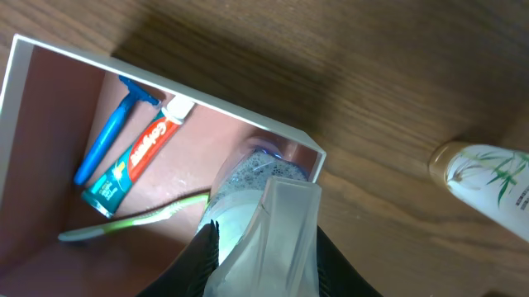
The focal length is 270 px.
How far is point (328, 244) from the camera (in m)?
0.08
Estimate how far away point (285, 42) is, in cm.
23.1
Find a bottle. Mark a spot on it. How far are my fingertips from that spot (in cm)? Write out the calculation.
Where the fingertips would meet: pixel (261, 245), depth ≈ 9.5 cm
Bottle: pixel (480, 170), depth ≈ 19.3 cm
Ahead = object depth - fingertip depth = 19.3 - 9.5 = 9.8 cm
Right of the fingertips ≈ 15.9 cm
Down from the fingertips ≈ -1.8 cm
Total distance = √(ahead² + right² + down²) = √(9.8² + 15.9² + (-1.8)²) = 18.8 cm
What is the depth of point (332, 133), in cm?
24.6
